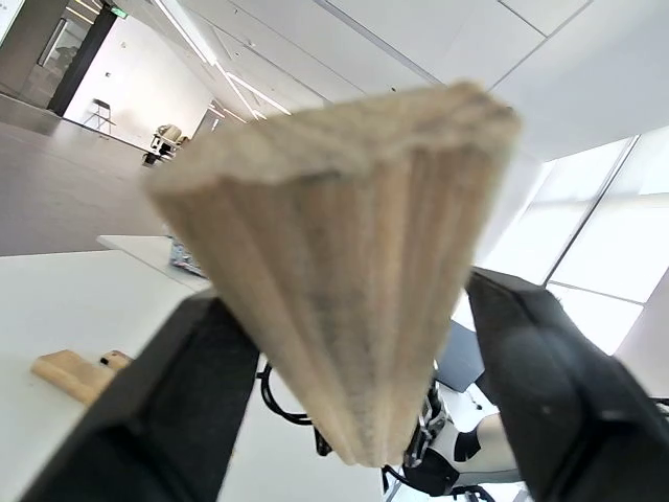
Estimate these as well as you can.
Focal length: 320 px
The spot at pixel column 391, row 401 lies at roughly 9.3 cm from the camera.
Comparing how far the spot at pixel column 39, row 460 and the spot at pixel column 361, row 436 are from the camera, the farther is the spot at pixel column 39, row 460.
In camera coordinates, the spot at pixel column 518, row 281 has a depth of 7.5 cm.
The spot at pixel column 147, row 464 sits 5.0 cm from the camera.
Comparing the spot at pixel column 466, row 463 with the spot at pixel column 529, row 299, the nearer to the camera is the spot at pixel column 529, row 299.
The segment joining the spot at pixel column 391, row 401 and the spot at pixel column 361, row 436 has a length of 3.8 cm.
